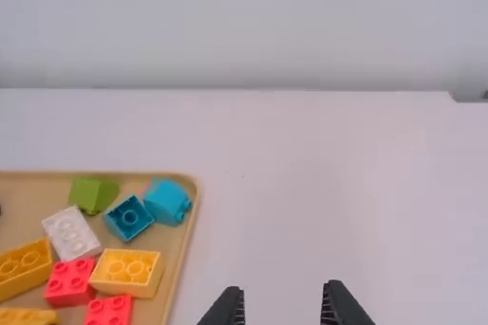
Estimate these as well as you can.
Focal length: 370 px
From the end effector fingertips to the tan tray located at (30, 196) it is forty centimetres.
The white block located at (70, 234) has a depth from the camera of thirty-four centimetres.
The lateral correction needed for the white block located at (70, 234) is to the left.
